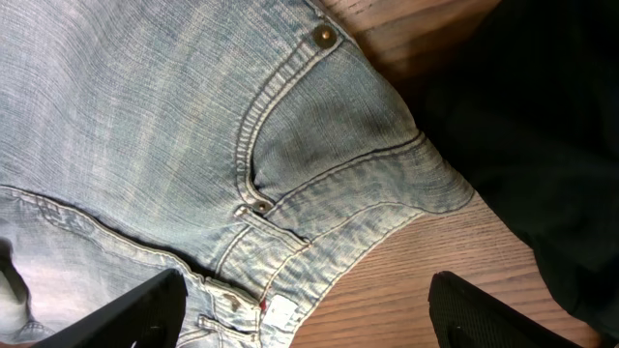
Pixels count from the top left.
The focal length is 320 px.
Along the gripper's pointing direction, would the black cloth at pixel (516,119) lie beyond a 9cm advance? Answer: No
Do I correct left or right to get aligned with the black cloth at pixel (516,119)? Tell me briefly. Answer: From what I can see, right.
